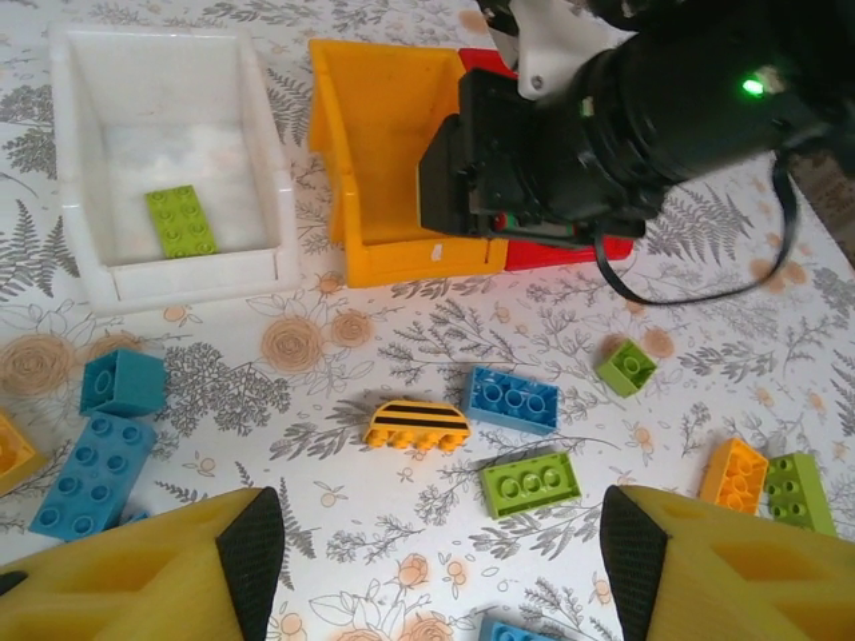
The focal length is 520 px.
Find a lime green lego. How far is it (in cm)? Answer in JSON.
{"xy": [177, 212], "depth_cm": 34.5}
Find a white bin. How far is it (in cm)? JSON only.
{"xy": [162, 107], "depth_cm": 38.0}
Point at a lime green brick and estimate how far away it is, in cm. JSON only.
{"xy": [794, 484], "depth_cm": 37.7}
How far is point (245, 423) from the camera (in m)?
0.319
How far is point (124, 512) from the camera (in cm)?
28.1
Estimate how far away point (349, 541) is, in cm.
30.6
